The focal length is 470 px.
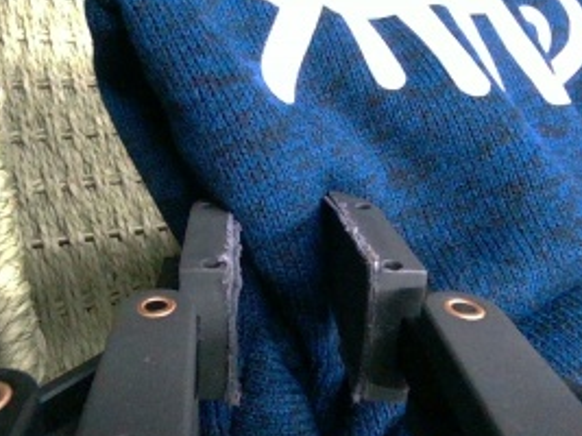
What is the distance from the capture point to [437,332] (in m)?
0.069

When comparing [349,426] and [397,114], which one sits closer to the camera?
[349,426]

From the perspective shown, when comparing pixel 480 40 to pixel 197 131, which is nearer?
pixel 197 131

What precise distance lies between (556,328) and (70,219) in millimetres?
175

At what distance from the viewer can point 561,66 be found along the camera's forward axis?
18.0 cm

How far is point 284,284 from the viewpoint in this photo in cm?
9.6

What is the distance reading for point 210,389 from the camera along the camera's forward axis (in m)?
0.079

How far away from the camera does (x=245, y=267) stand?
97 millimetres

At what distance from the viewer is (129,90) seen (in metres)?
0.099

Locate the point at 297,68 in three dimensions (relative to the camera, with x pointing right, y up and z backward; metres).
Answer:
(0.001, 0.033, -0.105)

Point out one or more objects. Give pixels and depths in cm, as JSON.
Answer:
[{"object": "basket", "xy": [29, 160], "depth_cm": 19.0}]

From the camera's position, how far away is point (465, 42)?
144 mm

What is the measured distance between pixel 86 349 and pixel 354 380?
132 mm

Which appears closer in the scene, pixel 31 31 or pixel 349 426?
pixel 349 426

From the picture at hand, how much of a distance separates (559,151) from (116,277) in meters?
0.168

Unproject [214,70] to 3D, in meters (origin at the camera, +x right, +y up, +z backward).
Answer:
(-0.015, 0.028, -0.089)

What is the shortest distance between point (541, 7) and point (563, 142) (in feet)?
0.175

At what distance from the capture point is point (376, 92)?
0.115m
